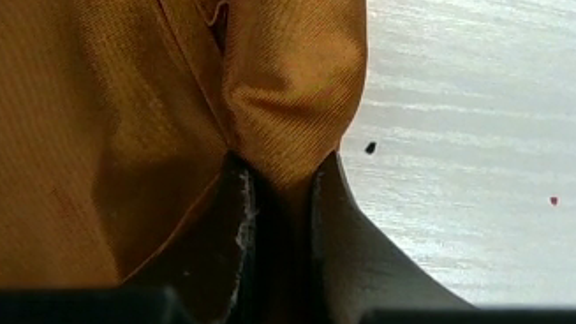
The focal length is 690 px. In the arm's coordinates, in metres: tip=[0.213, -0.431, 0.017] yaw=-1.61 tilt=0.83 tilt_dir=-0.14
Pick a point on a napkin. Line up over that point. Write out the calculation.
Napkin: pixel (288, 36)
Where the gripper would land: (281, 160)
Offset right in the image ≈ 0.000 m
Offset up in the image ≈ 0.028 m
Image right, in the arm's axes = (cos(yaw), sin(yaw)) = (cos(-1.61), sin(-1.61)) = (-0.039, -0.999)
Image up, in the arm's axes = (-sin(yaw), cos(yaw)) = (0.999, -0.039)
Move = offset right × image right + offset up × image up = 0.000 × (-0.039, -0.999) + 0.028 × (0.999, -0.039) = (0.028, -0.001) m
Goal = tip + move = (0.213, -0.431) + (0.028, -0.001) = (0.241, -0.432) m
Length of the move = √(0.028² + (-0.001)²) = 0.028 m
Lined up before moving (within 0.02 m)? 0.028 ≥ 0.02, so no
